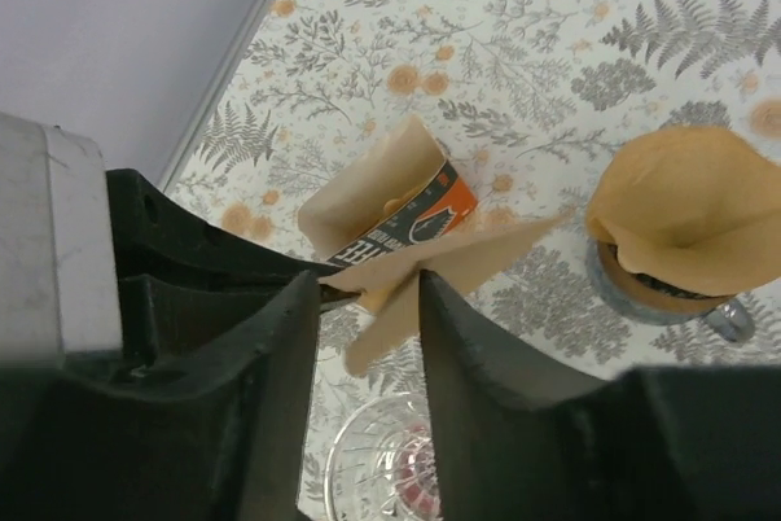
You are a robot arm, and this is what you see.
I need to know whether the tan paper coffee filter @ (x=687, y=200) is less than 35 cm from the hand's fingertips.
Yes.
